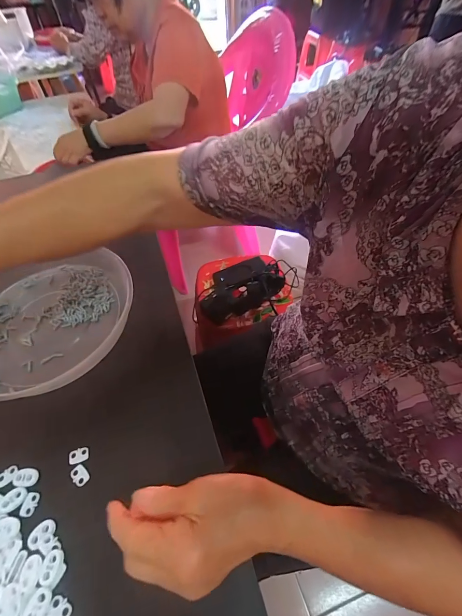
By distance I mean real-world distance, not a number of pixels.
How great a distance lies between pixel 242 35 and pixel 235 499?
1.53m

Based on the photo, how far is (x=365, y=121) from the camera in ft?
0.60

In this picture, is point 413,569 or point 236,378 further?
point 236,378

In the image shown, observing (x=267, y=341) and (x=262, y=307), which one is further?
(x=262, y=307)

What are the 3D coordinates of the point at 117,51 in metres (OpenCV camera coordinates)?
(-0.535, -1.209, 1.364)

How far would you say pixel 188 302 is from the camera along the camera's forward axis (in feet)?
4.28

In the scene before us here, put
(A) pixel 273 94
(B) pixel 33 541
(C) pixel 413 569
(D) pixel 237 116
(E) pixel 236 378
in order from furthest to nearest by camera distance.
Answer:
(D) pixel 237 116 → (A) pixel 273 94 → (E) pixel 236 378 → (B) pixel 33 541 → (C) pixel 413 569

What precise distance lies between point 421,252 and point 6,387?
0.44m

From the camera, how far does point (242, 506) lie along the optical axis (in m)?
0.20

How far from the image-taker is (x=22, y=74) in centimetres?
123.5

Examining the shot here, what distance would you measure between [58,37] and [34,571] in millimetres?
2020

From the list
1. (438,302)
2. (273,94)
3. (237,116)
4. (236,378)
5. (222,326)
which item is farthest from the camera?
(237,116)

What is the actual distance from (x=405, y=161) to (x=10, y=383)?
0.44 m

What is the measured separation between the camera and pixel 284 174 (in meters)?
0.22

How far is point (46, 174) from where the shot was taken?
27.19 inches

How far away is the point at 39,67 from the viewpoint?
1200 millimetres

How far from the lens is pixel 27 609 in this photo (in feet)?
0.71

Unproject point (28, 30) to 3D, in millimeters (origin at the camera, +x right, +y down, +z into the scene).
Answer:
(-1190, -1628, 1700)

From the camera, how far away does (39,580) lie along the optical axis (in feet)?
0.75

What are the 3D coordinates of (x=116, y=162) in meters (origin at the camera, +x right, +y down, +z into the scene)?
(-0.104, -0.133, 0.265)

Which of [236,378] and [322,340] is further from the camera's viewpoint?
[236,378]

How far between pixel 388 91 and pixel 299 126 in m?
0.06

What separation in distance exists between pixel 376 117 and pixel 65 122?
131.8 centimetres
